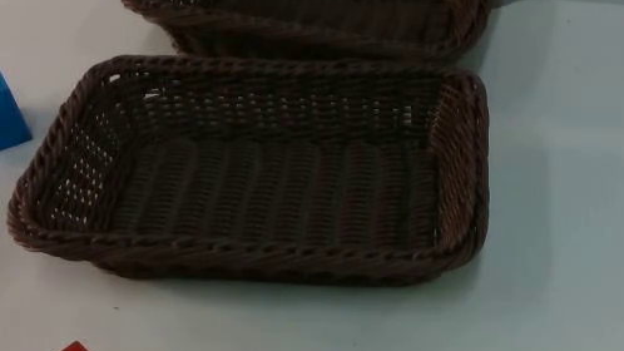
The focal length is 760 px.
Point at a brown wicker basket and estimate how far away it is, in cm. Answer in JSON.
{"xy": [204, 167], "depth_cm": 56.5}
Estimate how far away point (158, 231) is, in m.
0.524
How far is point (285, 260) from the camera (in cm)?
44.8
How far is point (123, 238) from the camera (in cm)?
45.1
